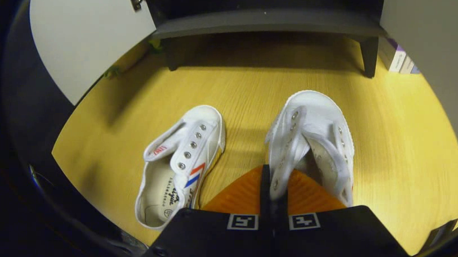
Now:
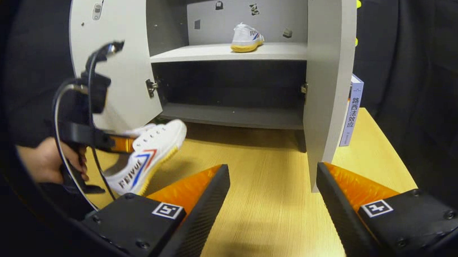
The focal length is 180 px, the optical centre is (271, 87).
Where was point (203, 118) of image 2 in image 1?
[220, 25]
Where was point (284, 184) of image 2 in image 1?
[354, 127]
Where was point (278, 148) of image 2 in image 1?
[332, 71]
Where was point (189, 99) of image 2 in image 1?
[195, 11]
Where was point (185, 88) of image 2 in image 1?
[190, 3]
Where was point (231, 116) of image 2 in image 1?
[263, 19]
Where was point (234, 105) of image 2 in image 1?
[263, 8]
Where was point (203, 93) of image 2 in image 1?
[214, 3]
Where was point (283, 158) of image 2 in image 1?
[343, 86]
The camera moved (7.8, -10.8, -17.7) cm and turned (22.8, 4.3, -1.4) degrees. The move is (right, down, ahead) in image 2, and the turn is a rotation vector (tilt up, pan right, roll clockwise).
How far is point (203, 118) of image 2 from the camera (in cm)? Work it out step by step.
Match in image 1: (220, 25)
Lens distortion: too large to triangulate
Depth: about 48.7 cm
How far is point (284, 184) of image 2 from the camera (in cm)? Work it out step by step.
Match in image 1: (354, 127)
Lens distortion: too large to triangulate
Depth: about 39.4 cm
